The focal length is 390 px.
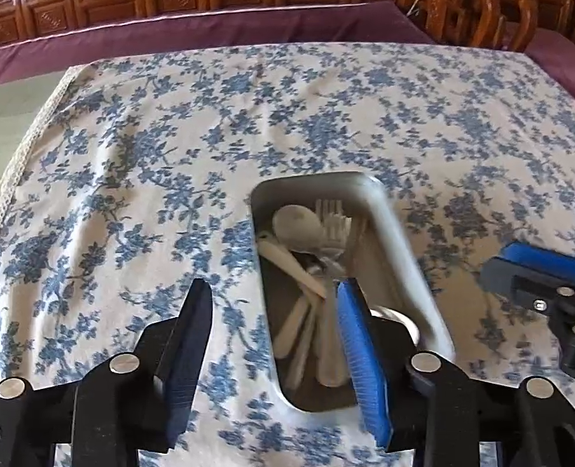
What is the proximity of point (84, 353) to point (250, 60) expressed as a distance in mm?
532

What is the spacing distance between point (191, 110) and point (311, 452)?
452 millimetres

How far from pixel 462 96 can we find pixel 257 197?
1.403ft

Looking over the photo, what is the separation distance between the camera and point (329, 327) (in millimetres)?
296

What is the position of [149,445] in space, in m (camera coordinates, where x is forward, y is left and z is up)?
(0.075, 0.030, -0.049)

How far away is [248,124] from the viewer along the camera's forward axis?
0.497m

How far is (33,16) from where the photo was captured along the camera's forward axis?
103.2 cm

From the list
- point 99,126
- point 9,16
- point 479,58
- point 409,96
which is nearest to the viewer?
point 99,126

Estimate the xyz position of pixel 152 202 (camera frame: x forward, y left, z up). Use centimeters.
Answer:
(40.3, 14.5, 3.2)

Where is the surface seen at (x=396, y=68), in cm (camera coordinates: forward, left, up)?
(61.8, -19.2, 28.2)

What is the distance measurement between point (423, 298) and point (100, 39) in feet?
3.819

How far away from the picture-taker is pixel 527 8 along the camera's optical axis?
0.717 meters

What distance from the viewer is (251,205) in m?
0.334

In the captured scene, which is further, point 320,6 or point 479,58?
point 320,6

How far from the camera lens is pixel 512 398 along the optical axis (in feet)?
0.255

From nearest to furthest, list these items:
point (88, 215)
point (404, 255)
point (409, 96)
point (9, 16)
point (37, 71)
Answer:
1. point (404, 255)
2. point (88, 215)
3. point (409, 96)
4. point (37, 71)
5. point (9, 16)

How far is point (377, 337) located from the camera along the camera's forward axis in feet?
0.339

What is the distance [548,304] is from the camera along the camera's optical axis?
14.4cm

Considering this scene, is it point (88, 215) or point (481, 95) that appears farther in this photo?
point (481, 95)

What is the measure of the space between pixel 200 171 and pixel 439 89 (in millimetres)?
411

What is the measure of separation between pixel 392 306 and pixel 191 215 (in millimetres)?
216

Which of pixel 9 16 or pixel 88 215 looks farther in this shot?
pixel 9 16

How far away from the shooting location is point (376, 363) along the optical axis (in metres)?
0.094
